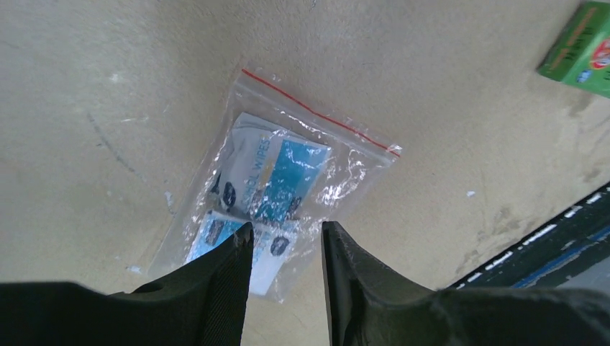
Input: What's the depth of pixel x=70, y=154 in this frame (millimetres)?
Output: 126 millimetres.
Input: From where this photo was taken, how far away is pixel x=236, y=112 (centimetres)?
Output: 13.3 centimetres.
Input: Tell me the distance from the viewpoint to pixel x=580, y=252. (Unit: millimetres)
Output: 288 millimetres.
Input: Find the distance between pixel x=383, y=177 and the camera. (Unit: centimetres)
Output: 17.8 centimetres.
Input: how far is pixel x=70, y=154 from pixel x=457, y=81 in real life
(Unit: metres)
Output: 0.178 metres.
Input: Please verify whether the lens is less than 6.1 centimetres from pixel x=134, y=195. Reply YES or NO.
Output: NO.
